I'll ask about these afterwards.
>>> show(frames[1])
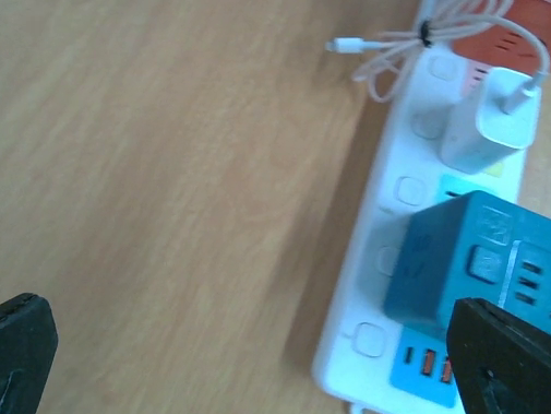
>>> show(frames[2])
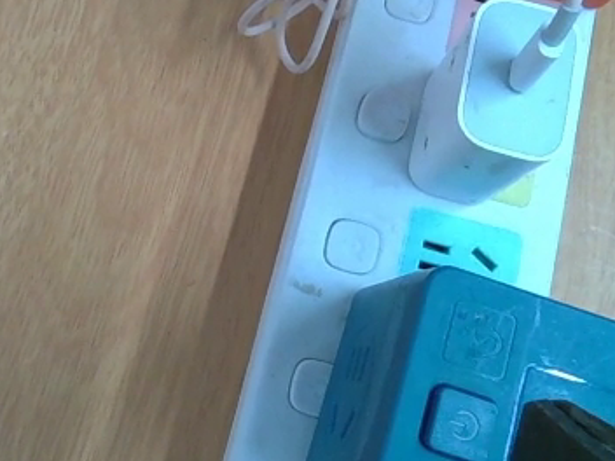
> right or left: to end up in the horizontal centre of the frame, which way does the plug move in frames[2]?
Left
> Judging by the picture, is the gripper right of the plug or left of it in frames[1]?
Left
